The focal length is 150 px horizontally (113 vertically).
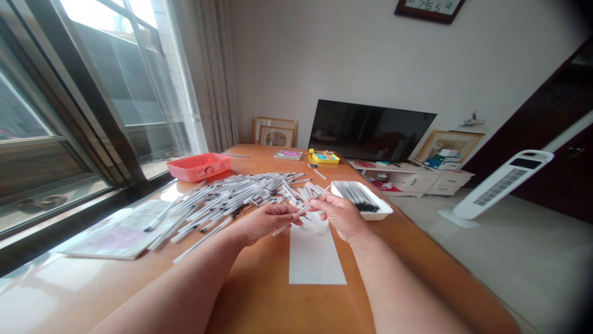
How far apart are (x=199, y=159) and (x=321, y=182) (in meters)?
0.564

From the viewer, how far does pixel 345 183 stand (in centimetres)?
56.7

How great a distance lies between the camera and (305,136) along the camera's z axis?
5.434 feet

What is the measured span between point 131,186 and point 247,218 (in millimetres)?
1026

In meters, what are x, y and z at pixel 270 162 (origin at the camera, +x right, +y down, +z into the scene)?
(-0.160, -0.067, 0.853)

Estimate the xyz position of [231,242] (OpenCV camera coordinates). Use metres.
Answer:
(-0.107, 0.153, 0.239)

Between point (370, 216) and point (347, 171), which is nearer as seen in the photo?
point (370, 216)

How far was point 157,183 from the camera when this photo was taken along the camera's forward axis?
914 mm

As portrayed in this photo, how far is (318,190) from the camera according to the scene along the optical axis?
22.29 inches

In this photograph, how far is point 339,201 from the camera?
306 mm

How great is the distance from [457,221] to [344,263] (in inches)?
92.95

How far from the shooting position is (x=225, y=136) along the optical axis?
121.9cm

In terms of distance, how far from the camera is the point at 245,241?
0.839 ft

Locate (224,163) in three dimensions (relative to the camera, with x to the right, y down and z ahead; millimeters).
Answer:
(-313, -44, 633)

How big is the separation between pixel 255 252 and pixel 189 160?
1.881ft

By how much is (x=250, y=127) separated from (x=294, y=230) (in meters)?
1.749

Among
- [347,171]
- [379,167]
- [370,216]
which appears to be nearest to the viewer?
[370,216]

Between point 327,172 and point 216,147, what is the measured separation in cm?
95.3

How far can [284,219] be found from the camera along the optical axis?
11.37 inches

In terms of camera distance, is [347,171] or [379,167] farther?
[379,167]

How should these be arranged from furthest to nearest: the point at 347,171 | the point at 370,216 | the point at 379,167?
the point at 379,167 → the point at 347,171 → the point at 370,216

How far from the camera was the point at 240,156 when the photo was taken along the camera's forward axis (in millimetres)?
900
